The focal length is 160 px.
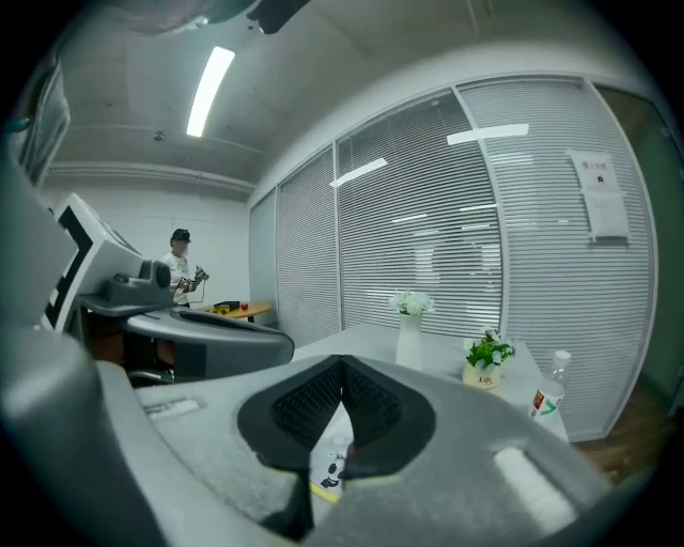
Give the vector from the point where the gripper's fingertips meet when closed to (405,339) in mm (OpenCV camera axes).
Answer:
(203, 159, 372)

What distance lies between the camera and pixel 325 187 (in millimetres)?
1430

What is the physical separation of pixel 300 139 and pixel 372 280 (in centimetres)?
201.2

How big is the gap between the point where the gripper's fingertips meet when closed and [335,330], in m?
1.353

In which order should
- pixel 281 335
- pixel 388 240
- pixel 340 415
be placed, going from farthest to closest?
1. pixel 388 240
2. pixel 340 415
3. pixel 281 335

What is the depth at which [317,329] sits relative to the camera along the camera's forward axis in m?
1.525

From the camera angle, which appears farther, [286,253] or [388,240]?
[286,253]

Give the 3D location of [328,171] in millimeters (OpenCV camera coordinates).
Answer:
(-154, -982, 1401)

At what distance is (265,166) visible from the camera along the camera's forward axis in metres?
2.336

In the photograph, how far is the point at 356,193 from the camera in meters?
1.207

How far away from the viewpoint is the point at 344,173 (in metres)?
1.278

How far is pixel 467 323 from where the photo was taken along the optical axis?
0.745 m

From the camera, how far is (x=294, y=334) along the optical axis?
5.900 feet

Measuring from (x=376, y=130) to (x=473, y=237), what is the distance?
1.123 meters

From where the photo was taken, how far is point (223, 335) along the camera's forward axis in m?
0.075

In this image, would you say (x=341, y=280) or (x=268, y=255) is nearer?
(x=341, y=280)

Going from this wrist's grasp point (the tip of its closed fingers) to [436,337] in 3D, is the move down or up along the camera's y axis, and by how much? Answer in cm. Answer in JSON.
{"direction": "down", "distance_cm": 31.2}

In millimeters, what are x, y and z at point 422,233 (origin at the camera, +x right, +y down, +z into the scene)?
(473, -241, 907)

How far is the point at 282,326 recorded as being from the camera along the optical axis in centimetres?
197.2

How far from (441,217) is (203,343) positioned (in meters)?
1.059

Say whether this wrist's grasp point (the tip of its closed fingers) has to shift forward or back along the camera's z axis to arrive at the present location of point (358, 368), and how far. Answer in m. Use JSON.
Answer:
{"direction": "back", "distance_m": 0.019}

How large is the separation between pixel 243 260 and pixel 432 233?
3.047 m

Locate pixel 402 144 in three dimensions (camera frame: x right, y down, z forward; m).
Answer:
(0.413, -0.921, 0.938)

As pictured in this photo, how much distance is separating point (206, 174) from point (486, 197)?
3.475m

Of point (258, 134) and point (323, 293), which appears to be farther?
point (258, 134)

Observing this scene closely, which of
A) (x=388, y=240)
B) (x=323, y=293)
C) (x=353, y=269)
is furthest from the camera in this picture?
(x=323, y=293)

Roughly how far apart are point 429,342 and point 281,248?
182.7 cm
